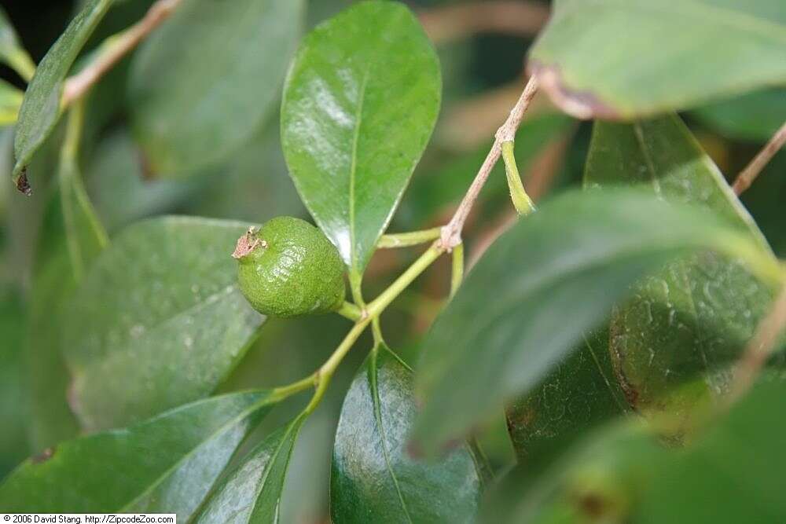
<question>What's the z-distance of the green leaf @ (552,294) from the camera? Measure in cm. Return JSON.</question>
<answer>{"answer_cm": 21.2}</answer>
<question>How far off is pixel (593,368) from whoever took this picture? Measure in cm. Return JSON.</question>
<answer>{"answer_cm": 26.7}</answer>
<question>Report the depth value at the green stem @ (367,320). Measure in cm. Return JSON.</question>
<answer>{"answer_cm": 28.5}</answer>
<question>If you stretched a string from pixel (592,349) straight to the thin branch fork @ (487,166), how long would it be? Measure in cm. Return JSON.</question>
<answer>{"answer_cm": 4.6}</answer>
